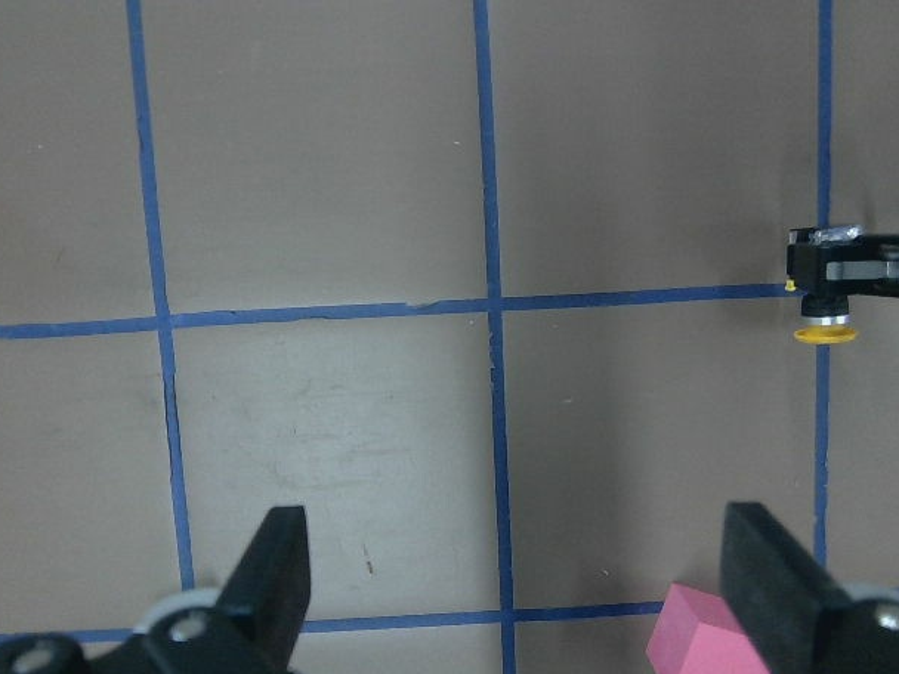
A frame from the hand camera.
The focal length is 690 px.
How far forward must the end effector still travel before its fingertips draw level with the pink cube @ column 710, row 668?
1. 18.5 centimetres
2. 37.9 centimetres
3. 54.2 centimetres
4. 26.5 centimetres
4

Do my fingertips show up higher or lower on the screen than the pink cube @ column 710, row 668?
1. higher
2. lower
1

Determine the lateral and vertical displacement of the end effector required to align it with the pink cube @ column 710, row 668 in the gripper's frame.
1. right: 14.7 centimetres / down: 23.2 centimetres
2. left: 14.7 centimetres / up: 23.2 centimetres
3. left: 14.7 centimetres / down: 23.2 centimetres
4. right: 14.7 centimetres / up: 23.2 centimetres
1

